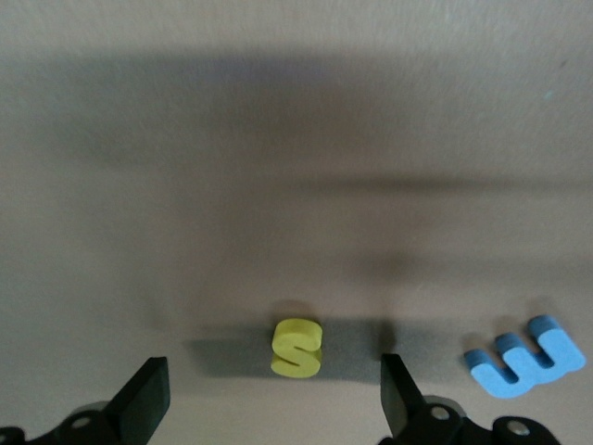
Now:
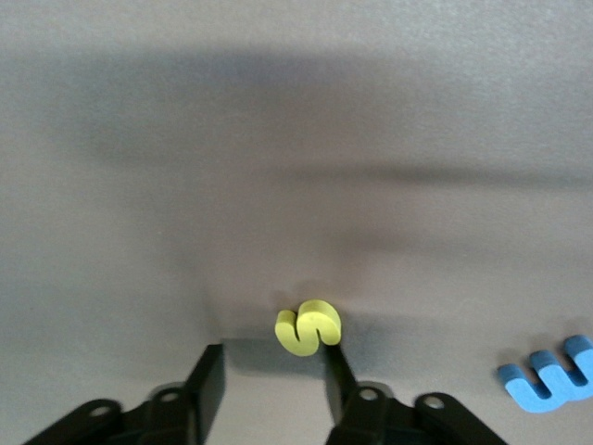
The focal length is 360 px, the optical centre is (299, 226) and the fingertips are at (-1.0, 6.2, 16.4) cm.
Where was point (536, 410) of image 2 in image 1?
[505, 395]
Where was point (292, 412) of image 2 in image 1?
[260, 409]
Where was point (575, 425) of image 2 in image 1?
[550, 408]
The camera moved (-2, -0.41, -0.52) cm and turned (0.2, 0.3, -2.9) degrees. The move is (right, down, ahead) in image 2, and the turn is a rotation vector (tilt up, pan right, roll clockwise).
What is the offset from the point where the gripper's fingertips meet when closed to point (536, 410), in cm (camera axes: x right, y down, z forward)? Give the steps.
Match in image 1: (505, 395)
Lens distortion: small
With the camera's turn undone = (505, 395) rotated by (-0.2, -0.3, 2.9) degrees = (494, 406)
Parallax in x = 494 − 536 = -42 px
Pixels from centre = 494 − 299 = 195 px
Depth = (focal length × move right − pixels from centre × move ahead) / parallax = (360 × (-2) − 195 × (-0.52)) / (-42) = (-720 − (-101.4)) / (-42) = -618.6 / (-42) = 14.7 cm
Right of the camera ≈ 9.8 cm
Down from the camera ≈ 7.6 cm
From the fingertips = (right, down, depth) − fingertips = (9.8, 7.6, 14.7) − (-1.0, 6.2, 16.4) = (10.8, 1.4, -1.7) cm
Between the fingers? no
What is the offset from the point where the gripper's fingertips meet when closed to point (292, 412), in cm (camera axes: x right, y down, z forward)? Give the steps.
Match in image 1: (260, 409)
Lens distortion: small
With the camera's turn undone = (260, 409) rotated by (-0.2, -0.3, 2.9) degrees = (249, 408)
Parallax in x = 249 − 292 = -43 px
Pixels from centre = 249 − 299 = -50 px
Depth = (focal length × move right − pixels from centre × move ahead) / parallax = (360 × (-2) − (-50) × (-0.52)) / (-43) = (-720 − 26) / (-43) = -746 / (-43) = 17.3 cm
Right of the camera = (x − centre x) × depth / focal length = (292 − 299) × 17.3 / 360 = -0.3 cm
Down from the camera = (y − centre y) × depth / focal length = (412 − 226) × 17.3 / 360 = 8.9 cm
From the fingertips = (right, down, depth) − fingertips = (-0.3, 8.9, 17.3) − (-1.0, 6.2, 16.4) = (0.7, 2.7, 0.9) cm
Between the fingers? no
